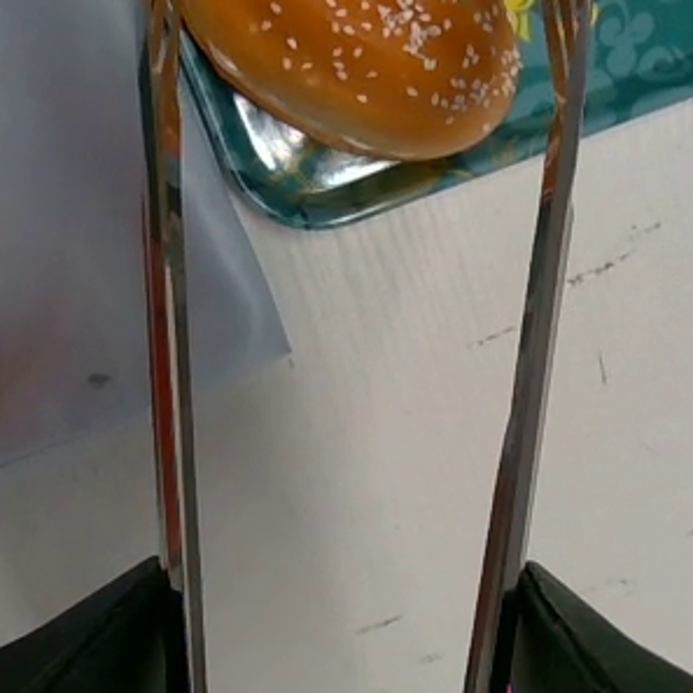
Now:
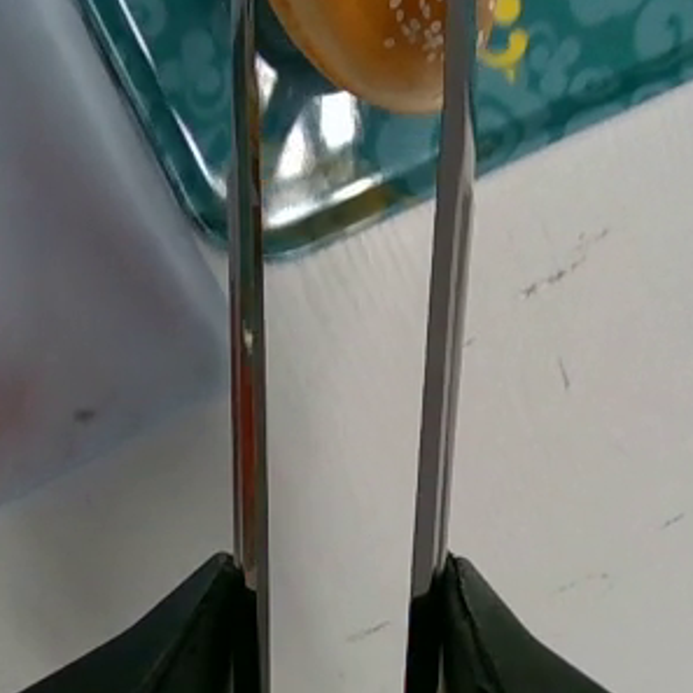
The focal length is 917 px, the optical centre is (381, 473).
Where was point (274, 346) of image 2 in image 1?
[304, 319]
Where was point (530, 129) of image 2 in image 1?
[595, 107]
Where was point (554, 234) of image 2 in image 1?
[606, 222]
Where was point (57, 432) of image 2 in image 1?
[67, 396]
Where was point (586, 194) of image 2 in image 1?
[644, 182]
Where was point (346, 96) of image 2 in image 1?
hidden
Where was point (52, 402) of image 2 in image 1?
[65, 363]
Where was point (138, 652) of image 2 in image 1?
on the gripper
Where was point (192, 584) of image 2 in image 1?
on the gripper
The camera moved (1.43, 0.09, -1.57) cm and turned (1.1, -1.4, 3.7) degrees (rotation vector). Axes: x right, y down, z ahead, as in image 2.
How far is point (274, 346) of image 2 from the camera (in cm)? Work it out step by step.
In image 1: (304, 319)
Lens distortion: small
Without the rotation = (304, 319) rotated by (-1.1, 1.4, -3.7) degrees = (318, 342)
Shift in x = 318 - 274 = 44 px
Pixels from centre = 318 - 381 = -63 px
Depth = (focal length * move right - pixels from centre * move ahead) / shift = (917 * 1.43 - (-63) * (-1.57)) / 44 = (1311.31 - 98.91) / 44 = 1212.4 / 44 = 27.6 cm
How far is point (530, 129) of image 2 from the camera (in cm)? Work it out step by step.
In image 1: (595, 107)
Lens distortion: small
Without the rotation = (595, 107) rotated by (-1.1, 1.4, -3.7) degrees = (594, 112)
Shift in x = 594 - 530 = 64 px
Pixels from centre = 594 - 381 = 213 px
Depth = (focal length * move right - pixels from centre * move ahead) / shift = (917 * 1.43 - 213 * (-1.57)) / 64 = (1311.31 - (-334.41)) / 64 = 1645.72 / 64 = 25.7 cm
